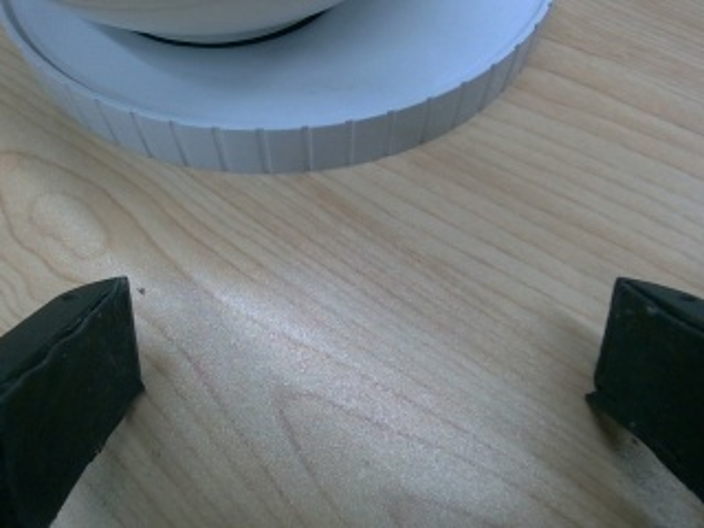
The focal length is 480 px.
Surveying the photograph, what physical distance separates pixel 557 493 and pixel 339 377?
45mm

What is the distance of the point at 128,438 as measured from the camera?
8.8 centimetres

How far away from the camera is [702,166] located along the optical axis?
0.411ft

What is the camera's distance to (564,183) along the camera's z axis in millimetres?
121

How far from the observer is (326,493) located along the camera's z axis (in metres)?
0.086

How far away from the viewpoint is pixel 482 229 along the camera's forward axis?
0.372 ft

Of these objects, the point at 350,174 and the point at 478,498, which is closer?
the point at 478,498

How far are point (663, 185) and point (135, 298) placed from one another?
12.8 centimetres

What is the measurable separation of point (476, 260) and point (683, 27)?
10.9cm

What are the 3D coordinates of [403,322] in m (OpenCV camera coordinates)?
(0.011, 0.012, 0.102)

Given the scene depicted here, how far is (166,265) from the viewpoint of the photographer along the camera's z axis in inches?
4.14

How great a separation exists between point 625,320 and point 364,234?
0.055 metres

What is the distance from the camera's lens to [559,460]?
0.091m

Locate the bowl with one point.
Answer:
[192, 16]

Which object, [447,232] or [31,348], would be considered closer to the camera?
[31,348]

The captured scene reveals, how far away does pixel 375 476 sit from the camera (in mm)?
88

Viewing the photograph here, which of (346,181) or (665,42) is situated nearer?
(346,181)

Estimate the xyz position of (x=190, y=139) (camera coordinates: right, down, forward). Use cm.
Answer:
(-3.8, -2.9, 11.0)
